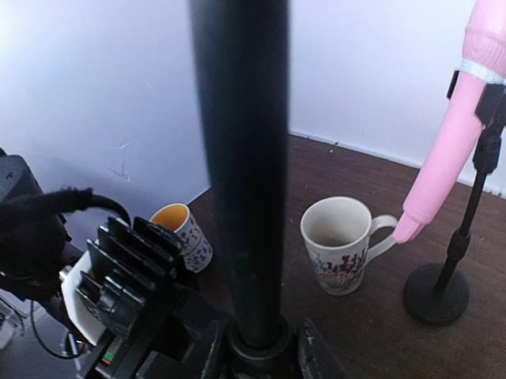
<question>Where would the short stand near column 436, row 291 land, top or bottom, once the image is given a quarter-turn counterclockwise?</question>
<answer>top</answer>
<question>In a selfie-style mirrored version of this photo, is the pink microphone near column 443, row 165 on the left side?</question>
<answer>yes</answer>
<question>If I poke the pink microphone near column 443, row 165 on its left side, will it slide toward the centre of the photo?</question>
<answer>no</answer>
